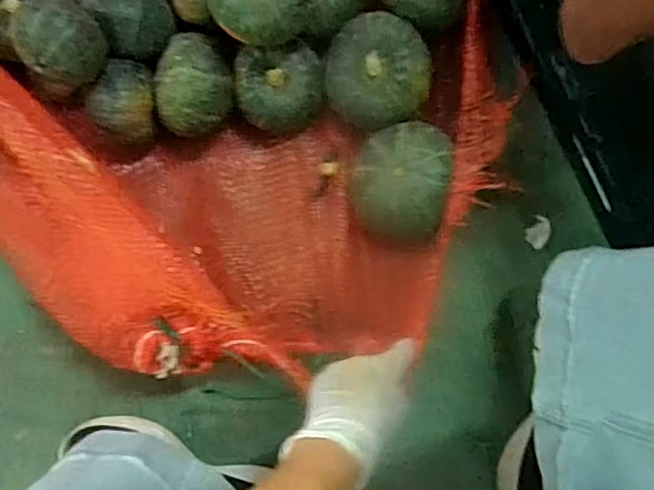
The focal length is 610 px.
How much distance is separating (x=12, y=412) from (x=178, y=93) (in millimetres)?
425

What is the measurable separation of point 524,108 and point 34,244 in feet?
1.720

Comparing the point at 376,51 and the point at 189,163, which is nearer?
the point at 376,51

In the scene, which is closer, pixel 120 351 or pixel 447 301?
pixel 120 351

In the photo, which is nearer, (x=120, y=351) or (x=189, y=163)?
(x=120, y=351)

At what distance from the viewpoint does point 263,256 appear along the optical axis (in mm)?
638

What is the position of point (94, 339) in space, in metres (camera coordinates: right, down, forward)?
(-0.210, 0.085, 0.551)

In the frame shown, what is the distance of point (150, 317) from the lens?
552 millimetres

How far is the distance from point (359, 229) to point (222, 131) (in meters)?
0.192

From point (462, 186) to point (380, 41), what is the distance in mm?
160

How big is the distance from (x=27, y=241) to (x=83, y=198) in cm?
7.2

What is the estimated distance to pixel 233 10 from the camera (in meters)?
0.542

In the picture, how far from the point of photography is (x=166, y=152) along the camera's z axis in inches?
26.62

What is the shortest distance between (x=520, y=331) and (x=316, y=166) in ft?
0.934

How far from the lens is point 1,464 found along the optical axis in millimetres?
709

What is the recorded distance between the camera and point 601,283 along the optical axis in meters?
0.491

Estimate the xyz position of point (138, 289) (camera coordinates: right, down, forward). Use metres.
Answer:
(-0.171, 0.040, 0.554)

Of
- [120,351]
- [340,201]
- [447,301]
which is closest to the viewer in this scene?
[120,351]

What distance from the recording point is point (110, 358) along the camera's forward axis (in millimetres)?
554

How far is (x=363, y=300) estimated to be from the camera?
61.9 cm

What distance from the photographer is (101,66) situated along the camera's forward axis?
1.884 ft

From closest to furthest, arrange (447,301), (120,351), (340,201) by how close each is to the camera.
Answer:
(120,351) < (340,201) < (447,301)

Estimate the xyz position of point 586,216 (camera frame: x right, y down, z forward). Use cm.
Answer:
(28.2, -3.1, 66.5)
